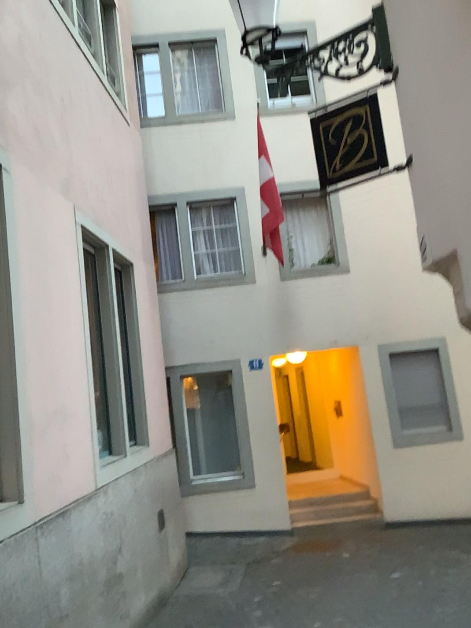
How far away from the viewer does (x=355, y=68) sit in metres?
4.46

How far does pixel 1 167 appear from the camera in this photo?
14.1ft

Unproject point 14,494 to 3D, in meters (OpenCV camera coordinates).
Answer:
(-1.30, 1.06, 4.22)

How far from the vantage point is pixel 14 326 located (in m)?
4.33

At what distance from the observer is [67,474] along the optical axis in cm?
496

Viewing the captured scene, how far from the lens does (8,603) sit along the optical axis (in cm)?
372

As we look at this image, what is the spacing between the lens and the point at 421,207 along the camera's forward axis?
12.1 feet

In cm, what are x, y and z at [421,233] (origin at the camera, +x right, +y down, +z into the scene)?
(98, -42, 370)

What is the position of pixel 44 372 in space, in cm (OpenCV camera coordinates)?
(-127, 39, 472)

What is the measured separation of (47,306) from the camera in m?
4.86

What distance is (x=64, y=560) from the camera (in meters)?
4.62

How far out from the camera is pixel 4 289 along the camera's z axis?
4.28m

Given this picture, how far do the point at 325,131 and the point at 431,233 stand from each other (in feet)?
4.30
